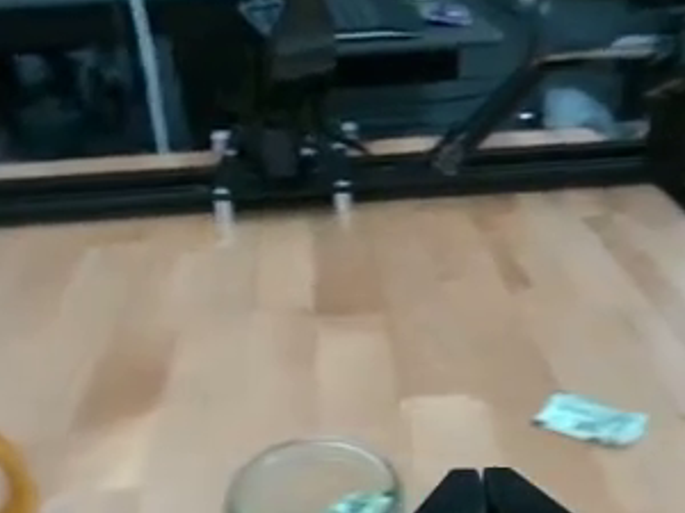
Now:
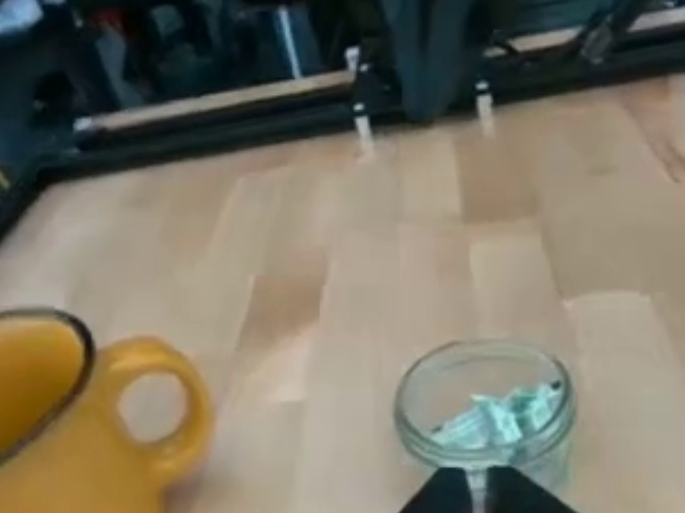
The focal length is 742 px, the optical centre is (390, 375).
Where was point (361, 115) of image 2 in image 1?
[223, 199]
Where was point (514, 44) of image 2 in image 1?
[371, 147]
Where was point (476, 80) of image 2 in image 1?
[336, 178]
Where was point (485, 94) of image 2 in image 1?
[344, 192]
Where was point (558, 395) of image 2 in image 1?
[387, 502]
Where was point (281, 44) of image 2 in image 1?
[150, 115]
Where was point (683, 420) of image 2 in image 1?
out of view
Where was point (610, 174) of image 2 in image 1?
[454, 280]
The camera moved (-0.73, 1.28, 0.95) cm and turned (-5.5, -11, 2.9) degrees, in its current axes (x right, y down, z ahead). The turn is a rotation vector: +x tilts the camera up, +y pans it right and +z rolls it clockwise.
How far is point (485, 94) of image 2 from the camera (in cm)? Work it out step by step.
In image 1: (344, 192)
Lens distortion: small
With the camera's turn undone = (344, 192) rotated by (5.5, 11, -2.9) degrees = (476, 112)
Shift in y = 112 - 94 = 18 px
Pixels from centre = 112 - 375 = -263 px
Depth = (focal length × move down - pixels from centre × move ahead) / shift = (742 × 1.28 - (-263) × 0.95) / 18 = (949.76 - (-249.85)) / 18 = 1199.61 / 18 = 66.6 cm
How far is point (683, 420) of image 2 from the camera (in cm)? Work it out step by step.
In image 1: out of view, so can't triangulate
Depth by eye ≈ 33.8 cm
